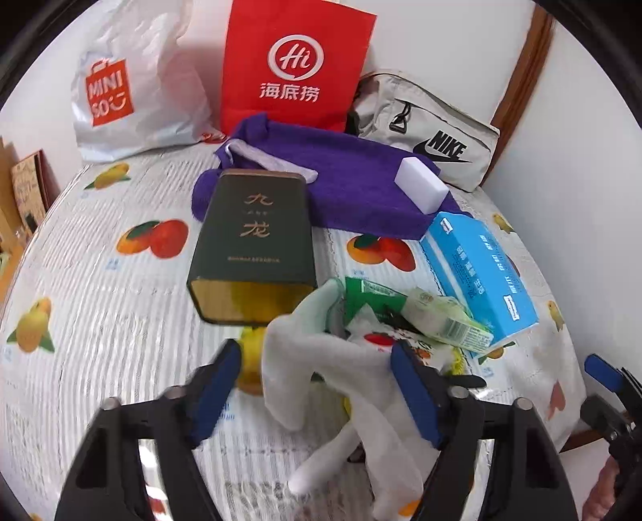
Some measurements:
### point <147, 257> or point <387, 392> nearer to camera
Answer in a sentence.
Point <387, 392> is closer.

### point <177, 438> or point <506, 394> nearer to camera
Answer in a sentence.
Point <177, 438> is closer.

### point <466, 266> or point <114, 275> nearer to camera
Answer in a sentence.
Point <114, 275> is closer.

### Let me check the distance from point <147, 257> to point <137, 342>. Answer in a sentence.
The distance is about 0.086 m.

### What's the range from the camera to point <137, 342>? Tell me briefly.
Roughly 0.149 m from the viewpoint.

